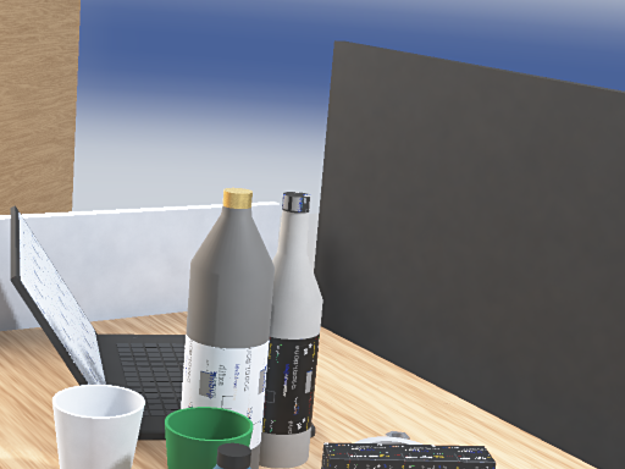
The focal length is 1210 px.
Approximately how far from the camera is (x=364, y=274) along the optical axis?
1895 mm

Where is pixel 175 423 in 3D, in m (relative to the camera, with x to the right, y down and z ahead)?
(-0.134, 0.184, 1.176)

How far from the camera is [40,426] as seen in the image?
54.51 inches

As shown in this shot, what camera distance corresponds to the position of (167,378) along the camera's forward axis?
154.0 centimetres

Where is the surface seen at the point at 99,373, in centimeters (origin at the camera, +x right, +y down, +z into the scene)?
(-26.2, 17.0, 148.0)

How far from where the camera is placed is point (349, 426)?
57.74 inches

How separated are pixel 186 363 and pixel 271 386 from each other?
0.339 feet

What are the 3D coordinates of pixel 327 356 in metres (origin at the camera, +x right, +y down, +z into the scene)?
(0.022, 0.173, 1.720)

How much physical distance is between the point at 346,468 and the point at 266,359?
17.5 centimetres

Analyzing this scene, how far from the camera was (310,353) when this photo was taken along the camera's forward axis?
131.3 centimetres

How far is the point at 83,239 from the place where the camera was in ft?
5.784

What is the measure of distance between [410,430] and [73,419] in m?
0.468

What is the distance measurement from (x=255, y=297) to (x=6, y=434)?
35.2 centimetres

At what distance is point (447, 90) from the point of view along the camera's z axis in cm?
171.0

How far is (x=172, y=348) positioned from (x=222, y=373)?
430mm

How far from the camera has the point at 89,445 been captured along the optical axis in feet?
3.855

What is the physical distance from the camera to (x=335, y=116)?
1.935m
